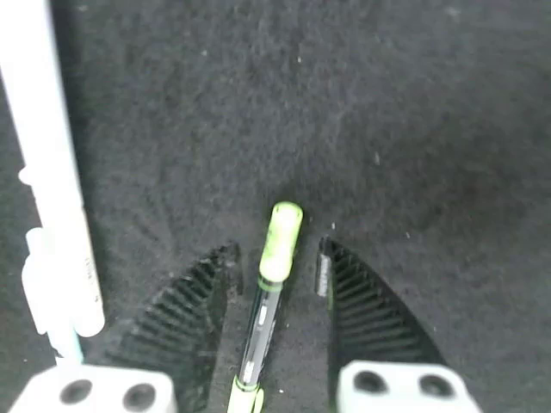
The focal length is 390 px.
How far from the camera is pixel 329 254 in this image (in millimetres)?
120

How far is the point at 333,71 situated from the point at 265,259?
0.207ft

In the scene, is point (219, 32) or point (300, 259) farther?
point (300, 259)

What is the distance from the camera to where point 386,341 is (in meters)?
0.089

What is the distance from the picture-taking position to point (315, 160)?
0.114 meters

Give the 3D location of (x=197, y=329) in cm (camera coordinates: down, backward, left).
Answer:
(3.0, -9.6, 2.1)

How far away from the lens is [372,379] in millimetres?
79

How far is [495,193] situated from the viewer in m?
0.114

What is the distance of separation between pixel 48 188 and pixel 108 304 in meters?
0.062

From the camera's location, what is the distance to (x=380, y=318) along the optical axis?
3.78 inches

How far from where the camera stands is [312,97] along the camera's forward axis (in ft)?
0.341

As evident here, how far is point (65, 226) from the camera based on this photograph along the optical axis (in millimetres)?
129

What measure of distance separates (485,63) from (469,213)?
0.146ft

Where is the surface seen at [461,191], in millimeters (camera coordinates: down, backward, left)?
(-5, -115, -53)

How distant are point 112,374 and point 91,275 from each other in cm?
8.0

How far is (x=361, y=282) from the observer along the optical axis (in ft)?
0.356

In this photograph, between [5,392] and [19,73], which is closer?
[19,73]

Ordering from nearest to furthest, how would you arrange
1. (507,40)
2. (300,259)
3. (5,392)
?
1. (507,40)
2. (300,259)
3. (5,392)

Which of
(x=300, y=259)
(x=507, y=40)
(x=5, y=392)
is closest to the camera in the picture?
(x=507, y=40)

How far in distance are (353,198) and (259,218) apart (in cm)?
3.1

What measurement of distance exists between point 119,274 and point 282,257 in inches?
2.64

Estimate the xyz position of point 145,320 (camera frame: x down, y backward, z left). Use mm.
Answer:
(27, -94, 33)

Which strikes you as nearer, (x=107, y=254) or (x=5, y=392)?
(x=107, y=254)
